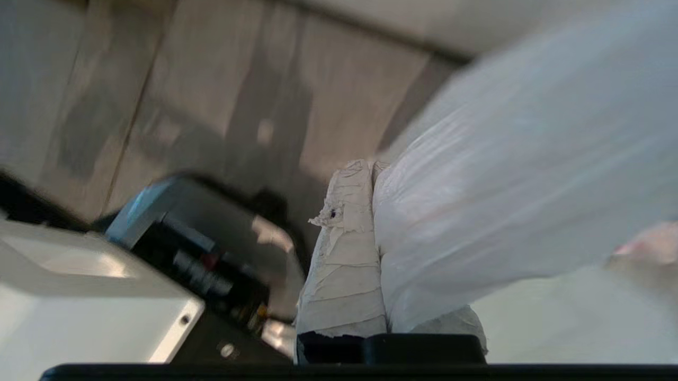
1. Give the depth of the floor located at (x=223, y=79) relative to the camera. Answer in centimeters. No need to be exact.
91 centimeters
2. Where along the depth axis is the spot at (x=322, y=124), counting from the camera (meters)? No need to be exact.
0.85 meters
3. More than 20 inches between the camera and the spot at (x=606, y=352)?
Yep
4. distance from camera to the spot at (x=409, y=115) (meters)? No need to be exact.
0.80 meters
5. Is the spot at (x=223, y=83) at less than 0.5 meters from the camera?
Nope
